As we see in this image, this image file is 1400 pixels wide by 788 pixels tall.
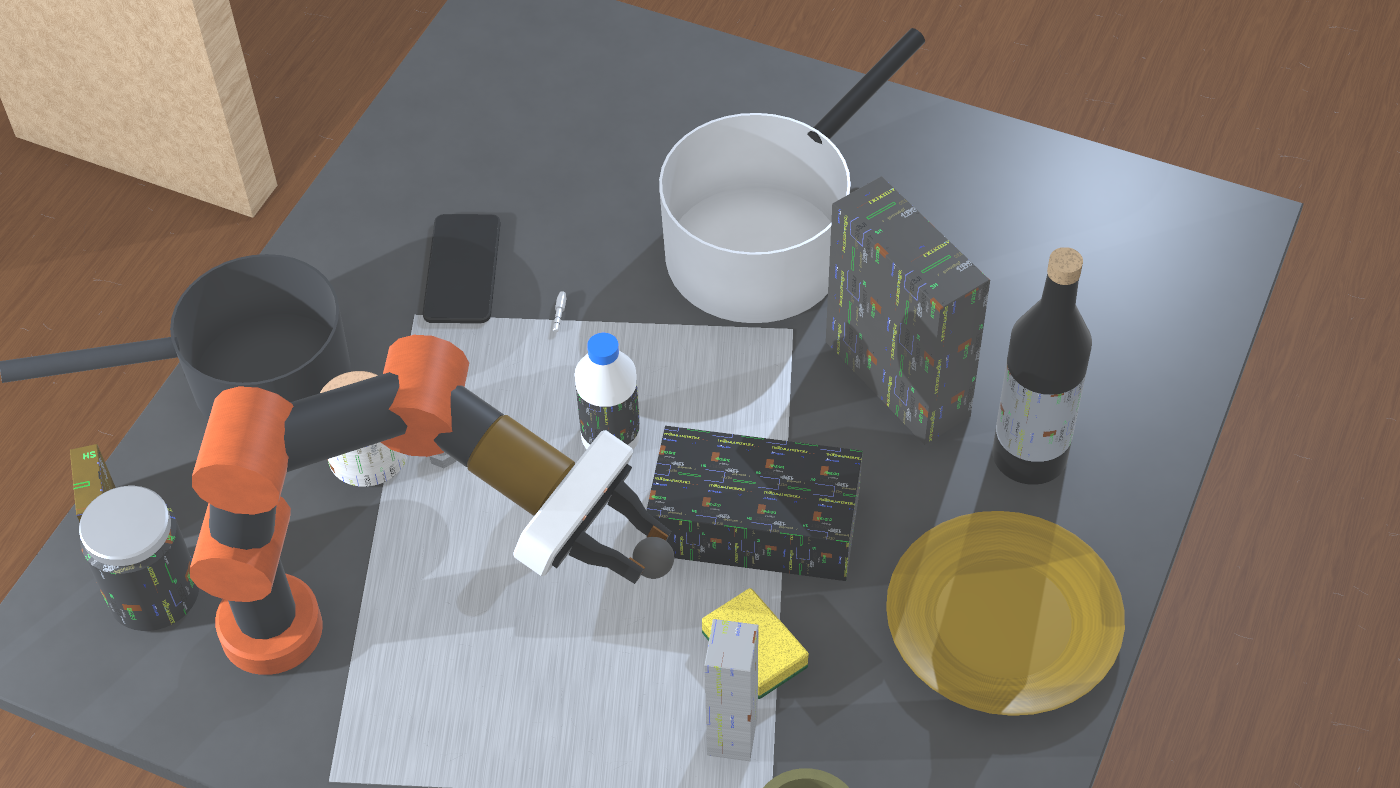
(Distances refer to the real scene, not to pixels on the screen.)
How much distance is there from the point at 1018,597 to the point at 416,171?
0.845 meters

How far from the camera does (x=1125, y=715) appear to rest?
104.06 inches

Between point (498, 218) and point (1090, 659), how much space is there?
2.667 ft

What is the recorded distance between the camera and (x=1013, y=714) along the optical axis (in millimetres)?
1934

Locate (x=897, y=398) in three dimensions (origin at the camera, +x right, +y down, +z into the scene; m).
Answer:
(0.200, 0.005, 2.141)

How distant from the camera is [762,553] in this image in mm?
2029

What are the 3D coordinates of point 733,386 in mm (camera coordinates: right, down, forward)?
(35, -8, 2189)

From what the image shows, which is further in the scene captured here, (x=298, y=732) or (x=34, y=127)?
(x=34, y=127)

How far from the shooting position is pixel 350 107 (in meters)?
3.304

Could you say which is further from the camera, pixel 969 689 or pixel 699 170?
pixel 699 170

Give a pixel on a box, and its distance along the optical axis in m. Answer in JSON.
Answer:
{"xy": [904, 309], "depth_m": 2.029}

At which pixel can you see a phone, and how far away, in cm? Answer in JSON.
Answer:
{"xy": [462, 268], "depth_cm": 228.0}

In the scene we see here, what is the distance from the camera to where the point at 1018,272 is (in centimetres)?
227.6

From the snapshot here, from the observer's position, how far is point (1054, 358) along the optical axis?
6.413ft

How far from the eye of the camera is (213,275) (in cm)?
217.8

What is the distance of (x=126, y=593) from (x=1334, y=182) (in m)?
1.981

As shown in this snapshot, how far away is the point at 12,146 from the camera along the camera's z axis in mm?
3266

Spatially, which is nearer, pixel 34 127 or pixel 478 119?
pixel 478 119

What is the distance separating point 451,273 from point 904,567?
0.603 meters
